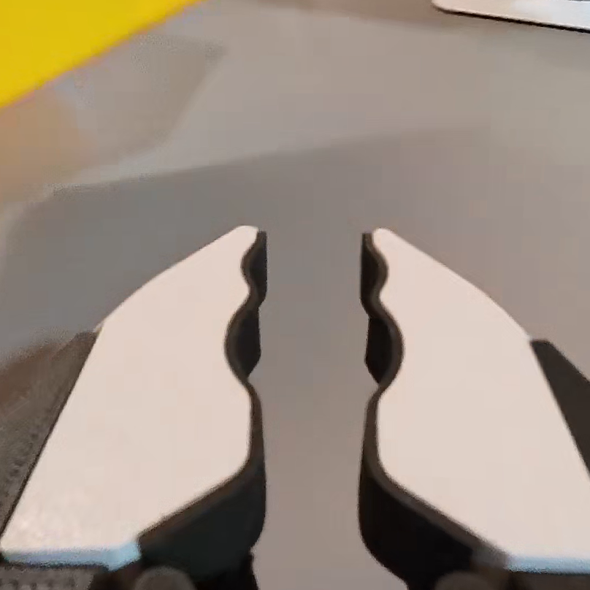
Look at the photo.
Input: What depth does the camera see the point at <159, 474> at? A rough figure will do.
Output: 3 inches or so.
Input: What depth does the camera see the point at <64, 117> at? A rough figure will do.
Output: 18 inches or so.
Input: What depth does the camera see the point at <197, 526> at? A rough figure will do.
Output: 3 inches or so.
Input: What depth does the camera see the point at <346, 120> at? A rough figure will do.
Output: 15 inches or so.
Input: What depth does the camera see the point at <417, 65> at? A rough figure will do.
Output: 17 inches or so.
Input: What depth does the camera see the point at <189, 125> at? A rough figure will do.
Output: 16 inches or so.
